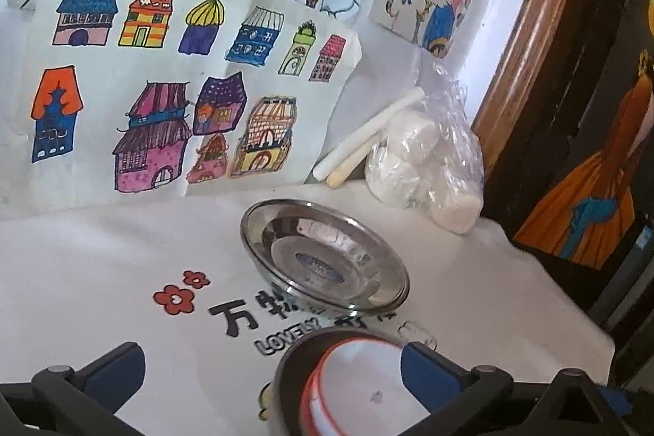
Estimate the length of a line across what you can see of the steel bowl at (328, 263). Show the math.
Actual span ≈ 16.0 cm
Opposite edges: (241, 230), (408, 293)
Apparent span = √((408 - 241)² + (293 - 230)²) = 178 px
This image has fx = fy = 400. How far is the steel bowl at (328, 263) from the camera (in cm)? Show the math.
Distance from the camera = focal length × actual span / apparent span = 400 × 16.0 / 178 = 36.0 cm
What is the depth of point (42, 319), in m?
0.235
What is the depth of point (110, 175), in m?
0.348
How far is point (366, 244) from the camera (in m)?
0.412
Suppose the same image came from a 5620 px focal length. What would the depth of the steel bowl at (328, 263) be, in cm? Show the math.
Distance from the camera = focal length × actual span / apparent span = 5620 × 16.0 / 178 = 505.2 cm
